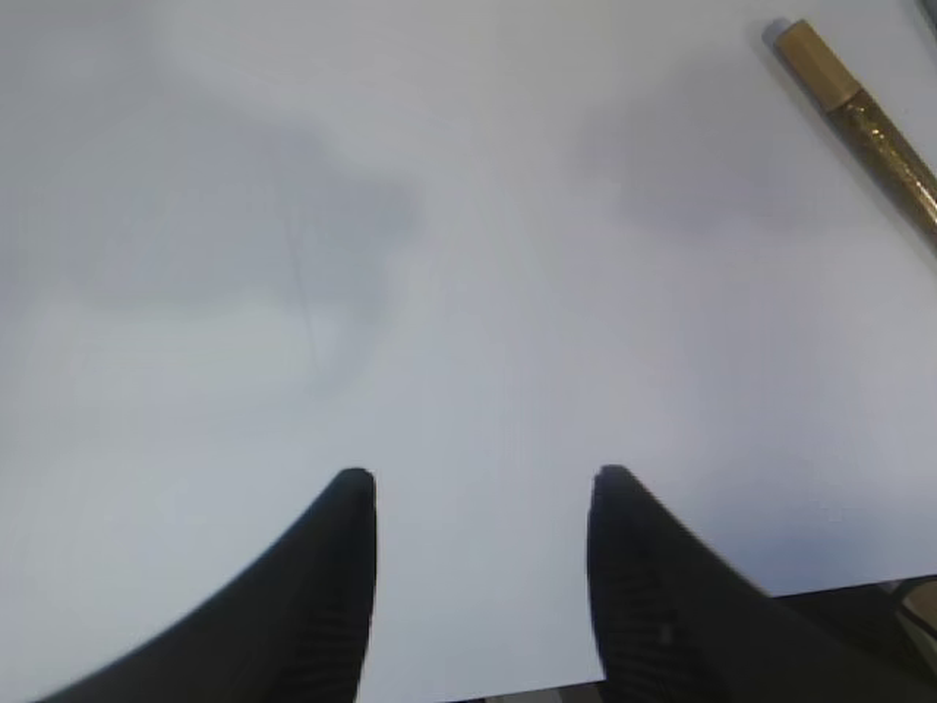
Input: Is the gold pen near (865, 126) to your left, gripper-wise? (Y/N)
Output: N.
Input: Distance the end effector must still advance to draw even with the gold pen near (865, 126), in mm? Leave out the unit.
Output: 155
